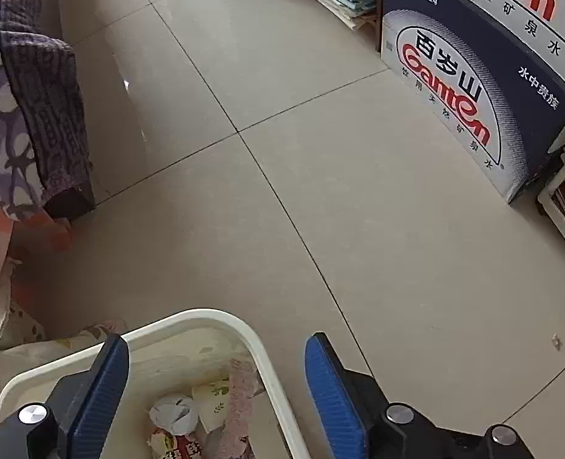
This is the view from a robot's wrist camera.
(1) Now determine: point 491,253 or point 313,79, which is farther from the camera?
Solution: point 313,79
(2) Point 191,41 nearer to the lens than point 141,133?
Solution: no
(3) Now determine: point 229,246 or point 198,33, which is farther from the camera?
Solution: point 198,33
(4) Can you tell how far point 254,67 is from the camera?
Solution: 695 mm
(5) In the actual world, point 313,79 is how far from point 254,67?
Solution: 122 mm
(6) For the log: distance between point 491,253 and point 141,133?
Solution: 634 mm
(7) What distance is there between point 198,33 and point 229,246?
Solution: 543 mm
